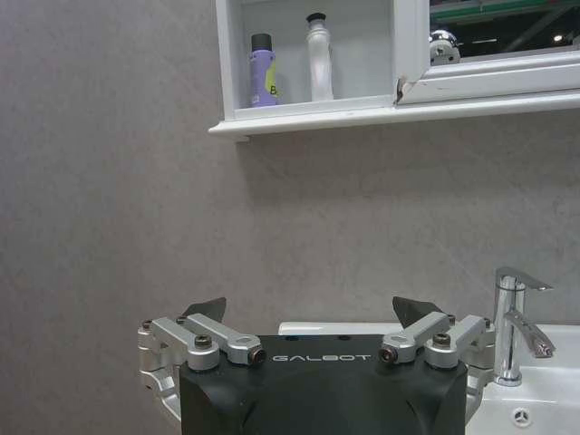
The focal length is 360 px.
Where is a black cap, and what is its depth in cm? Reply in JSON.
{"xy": [260, 40], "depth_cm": 58.4}
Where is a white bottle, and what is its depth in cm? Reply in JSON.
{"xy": [319, 35], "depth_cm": 58.3}
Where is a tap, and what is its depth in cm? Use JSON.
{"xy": [514, 330], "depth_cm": 55.3}
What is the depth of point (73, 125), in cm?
75.4
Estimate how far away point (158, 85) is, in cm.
71.4
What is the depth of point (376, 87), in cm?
63.9
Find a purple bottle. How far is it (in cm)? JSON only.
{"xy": [263, 58], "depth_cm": 58.7}
